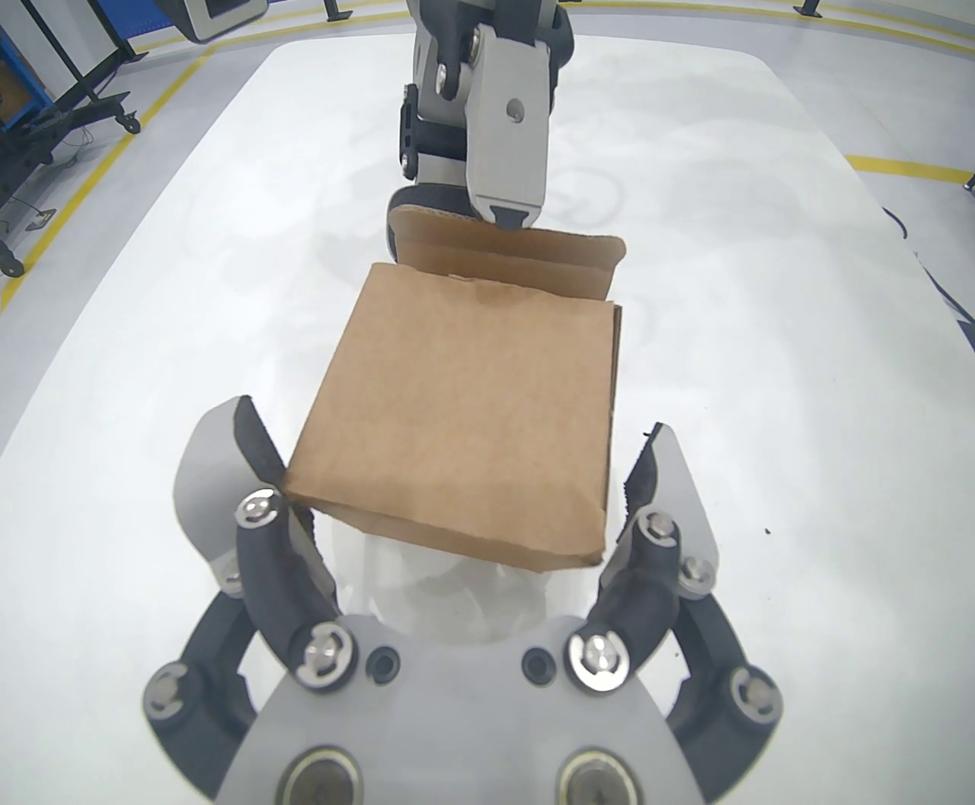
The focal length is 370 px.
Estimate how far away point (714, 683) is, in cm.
6.6
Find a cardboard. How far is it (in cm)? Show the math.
Pixel: (458, 426)
Opposite edges: (329, 366), (612, 410)
Apparent size = √((612 - 329)² + (410 - 366)²) = 286 px
Actual size ≈ 8.4 cm
Depth = focal length × actual size / apparent size = 370 × 8.4 / 286 = 10.9 cm
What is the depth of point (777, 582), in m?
0.146
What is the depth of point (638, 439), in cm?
17.8
